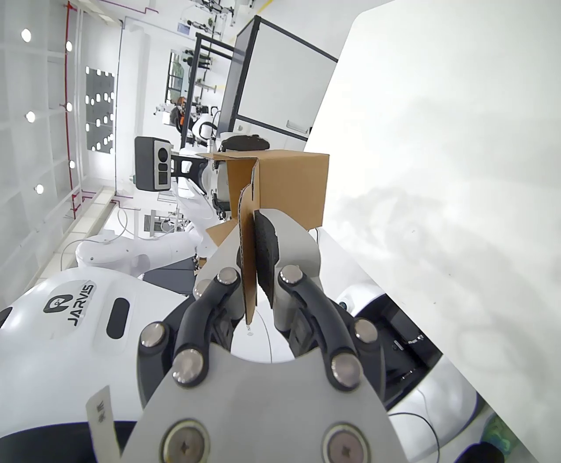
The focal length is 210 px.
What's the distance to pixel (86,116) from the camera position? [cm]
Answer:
About 535 centimetres from the camera.
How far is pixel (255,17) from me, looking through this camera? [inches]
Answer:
Close to 30 inches.
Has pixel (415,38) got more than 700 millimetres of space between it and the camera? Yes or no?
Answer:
No
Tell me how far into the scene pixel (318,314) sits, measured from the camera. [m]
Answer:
The depth is 0.07 metres.
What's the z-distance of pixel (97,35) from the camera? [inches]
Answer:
That's 187 inches.
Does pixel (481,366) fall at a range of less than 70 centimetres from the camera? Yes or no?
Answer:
Yes
